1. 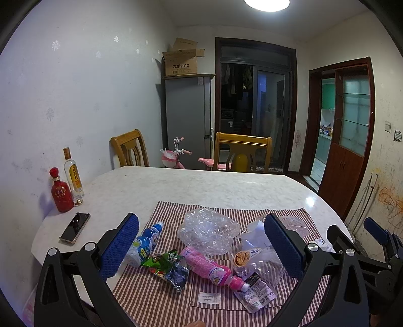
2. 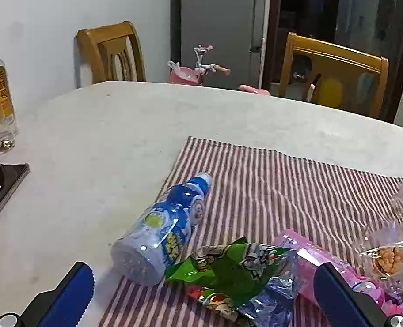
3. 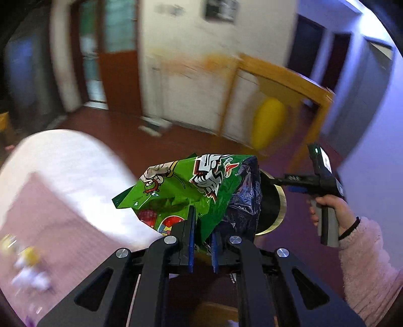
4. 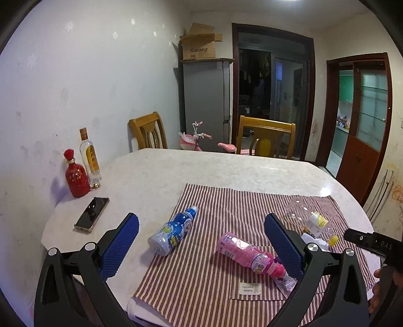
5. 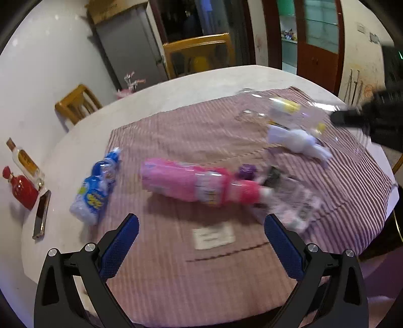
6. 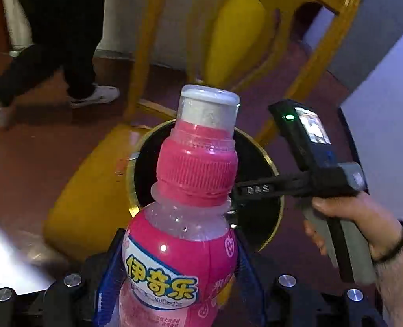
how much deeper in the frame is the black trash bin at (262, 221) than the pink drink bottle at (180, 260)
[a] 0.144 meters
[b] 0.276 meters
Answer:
[b]
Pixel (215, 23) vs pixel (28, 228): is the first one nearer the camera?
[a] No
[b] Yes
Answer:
[b]
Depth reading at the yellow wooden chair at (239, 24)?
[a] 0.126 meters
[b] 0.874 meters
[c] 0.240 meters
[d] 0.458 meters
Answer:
[d]
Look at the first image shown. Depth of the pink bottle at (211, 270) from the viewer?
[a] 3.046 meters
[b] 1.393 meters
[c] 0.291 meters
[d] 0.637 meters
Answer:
[c]
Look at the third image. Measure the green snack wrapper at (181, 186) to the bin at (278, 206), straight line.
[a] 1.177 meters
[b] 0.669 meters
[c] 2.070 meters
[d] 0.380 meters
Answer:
[d]
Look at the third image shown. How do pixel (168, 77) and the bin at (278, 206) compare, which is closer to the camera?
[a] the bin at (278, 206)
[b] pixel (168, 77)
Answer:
[a]
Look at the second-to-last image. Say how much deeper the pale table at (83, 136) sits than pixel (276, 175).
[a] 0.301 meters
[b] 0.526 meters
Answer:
[a]
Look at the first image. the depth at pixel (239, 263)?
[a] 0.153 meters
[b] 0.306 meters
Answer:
[b]
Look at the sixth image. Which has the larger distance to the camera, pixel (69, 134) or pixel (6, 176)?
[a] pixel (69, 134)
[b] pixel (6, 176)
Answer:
[a]
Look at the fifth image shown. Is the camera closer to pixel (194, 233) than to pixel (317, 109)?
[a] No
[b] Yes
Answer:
[b]
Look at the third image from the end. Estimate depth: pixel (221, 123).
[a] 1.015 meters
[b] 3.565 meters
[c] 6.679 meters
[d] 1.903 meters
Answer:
[d]
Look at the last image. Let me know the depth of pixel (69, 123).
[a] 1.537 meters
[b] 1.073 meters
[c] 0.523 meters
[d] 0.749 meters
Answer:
[b]
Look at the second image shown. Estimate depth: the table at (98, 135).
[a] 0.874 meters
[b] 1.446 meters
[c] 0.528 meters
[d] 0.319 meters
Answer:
[c]
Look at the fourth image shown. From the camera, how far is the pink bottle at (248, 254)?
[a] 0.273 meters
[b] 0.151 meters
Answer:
[a]
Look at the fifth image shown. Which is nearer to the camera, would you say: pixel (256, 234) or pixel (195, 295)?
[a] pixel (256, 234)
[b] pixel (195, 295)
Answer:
[b]
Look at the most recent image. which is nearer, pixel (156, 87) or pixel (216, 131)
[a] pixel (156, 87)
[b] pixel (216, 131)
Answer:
[b]
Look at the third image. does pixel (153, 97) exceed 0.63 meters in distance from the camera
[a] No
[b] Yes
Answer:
[b]
